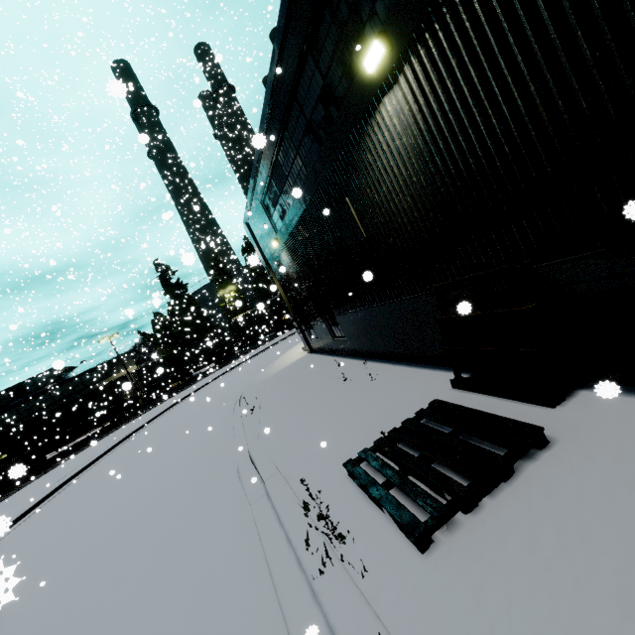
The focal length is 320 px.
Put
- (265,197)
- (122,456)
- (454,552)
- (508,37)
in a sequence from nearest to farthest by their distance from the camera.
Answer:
(454,552)
(508,37)
(265,197)
(122,456)

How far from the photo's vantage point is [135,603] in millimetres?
4863

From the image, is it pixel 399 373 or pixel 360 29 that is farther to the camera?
pixel 399 373

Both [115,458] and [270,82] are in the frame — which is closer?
[270,82]

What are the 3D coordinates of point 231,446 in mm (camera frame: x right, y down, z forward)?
(-2621, 3954, 9695)

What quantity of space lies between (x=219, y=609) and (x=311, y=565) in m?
1.52

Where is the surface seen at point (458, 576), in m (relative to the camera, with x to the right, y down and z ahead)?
(1.21, 2.22, 2.72)

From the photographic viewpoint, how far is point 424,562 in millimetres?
2998

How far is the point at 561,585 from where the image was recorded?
2324mm

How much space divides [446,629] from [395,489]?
67.3 inches

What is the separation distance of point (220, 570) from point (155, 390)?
38.5 metres

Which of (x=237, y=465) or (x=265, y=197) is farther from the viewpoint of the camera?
(x=265, y=197)

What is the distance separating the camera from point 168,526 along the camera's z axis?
6785 millimetres

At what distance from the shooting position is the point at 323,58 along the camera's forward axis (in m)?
6.11

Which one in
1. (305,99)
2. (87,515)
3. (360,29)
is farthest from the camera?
(87,515)

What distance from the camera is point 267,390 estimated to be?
44.7ft

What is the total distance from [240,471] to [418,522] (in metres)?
5.34

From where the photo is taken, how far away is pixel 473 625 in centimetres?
234

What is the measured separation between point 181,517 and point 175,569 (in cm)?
180

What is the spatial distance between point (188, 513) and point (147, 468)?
635cm

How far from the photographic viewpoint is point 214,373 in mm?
35219

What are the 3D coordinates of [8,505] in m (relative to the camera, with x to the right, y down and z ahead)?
(-16.85, 10.25, 17.31)

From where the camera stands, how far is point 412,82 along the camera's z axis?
4.53 meters
